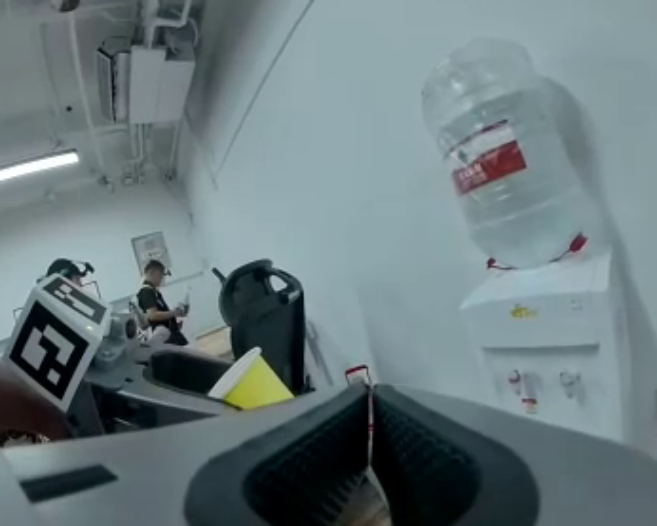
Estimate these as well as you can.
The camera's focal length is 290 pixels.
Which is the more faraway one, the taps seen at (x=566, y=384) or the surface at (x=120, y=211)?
surface at (x=120, y=211)
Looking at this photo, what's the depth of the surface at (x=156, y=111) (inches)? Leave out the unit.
82.3
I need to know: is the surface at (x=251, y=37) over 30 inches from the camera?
Yes
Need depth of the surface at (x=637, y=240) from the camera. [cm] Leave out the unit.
40.0
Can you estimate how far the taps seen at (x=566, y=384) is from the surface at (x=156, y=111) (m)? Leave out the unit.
2.932
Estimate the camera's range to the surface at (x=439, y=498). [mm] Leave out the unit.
67
